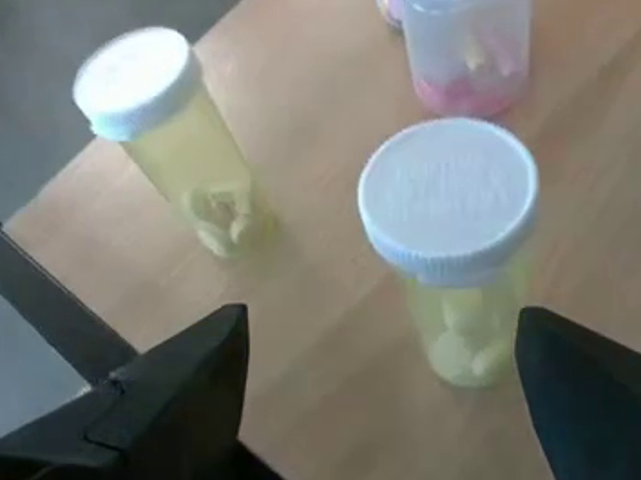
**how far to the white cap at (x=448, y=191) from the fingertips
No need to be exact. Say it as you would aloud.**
three centimetres

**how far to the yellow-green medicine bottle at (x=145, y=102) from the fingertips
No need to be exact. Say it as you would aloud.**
seven centimetres

